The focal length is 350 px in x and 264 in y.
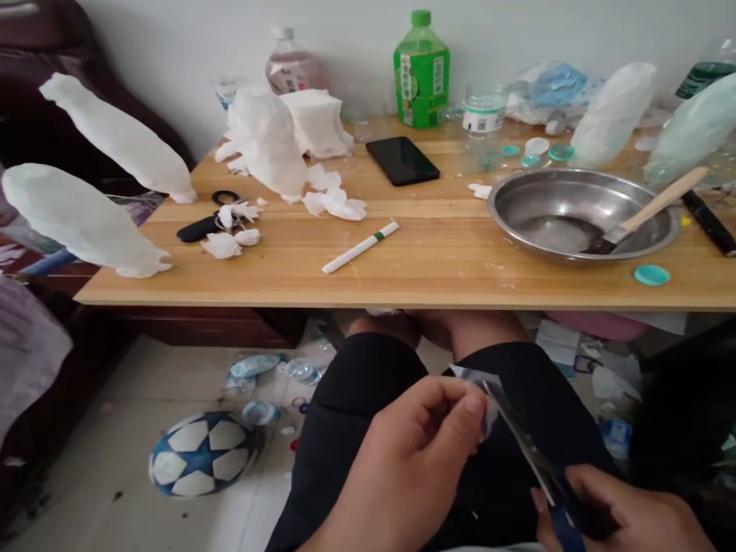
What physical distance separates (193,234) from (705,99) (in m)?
0.643

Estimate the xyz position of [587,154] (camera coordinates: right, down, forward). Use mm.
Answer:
(291, -212, 428)

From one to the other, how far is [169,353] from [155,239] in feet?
2.795

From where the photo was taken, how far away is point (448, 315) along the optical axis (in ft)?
2.154

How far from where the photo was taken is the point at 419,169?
75.4 centimetres

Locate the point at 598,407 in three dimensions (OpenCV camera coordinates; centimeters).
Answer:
(59.9, 45.1, 88.4)

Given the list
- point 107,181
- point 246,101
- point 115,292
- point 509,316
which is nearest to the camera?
point 246,101

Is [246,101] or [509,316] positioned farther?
[509,316]

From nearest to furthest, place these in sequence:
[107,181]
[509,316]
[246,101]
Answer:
[246,101] → [509,316] → [107,181]

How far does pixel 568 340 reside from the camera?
1007 millimetres

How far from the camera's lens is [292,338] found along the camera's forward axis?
104.6cm

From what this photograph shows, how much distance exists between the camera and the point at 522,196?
1.392 feet

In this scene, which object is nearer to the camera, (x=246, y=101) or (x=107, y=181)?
(x=246, y=101)

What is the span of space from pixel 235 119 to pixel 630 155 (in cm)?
59.1

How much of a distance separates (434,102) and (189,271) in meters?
0.526

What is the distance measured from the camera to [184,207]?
0.544 m

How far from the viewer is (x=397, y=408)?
21.3 cm

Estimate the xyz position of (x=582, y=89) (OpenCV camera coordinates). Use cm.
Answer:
(32.0, -37.0, 47.8)

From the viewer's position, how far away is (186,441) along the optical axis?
80.5cm

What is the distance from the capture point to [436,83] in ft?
1.823

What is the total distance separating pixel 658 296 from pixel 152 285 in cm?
56.7

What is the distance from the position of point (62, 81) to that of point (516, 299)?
0.550 m
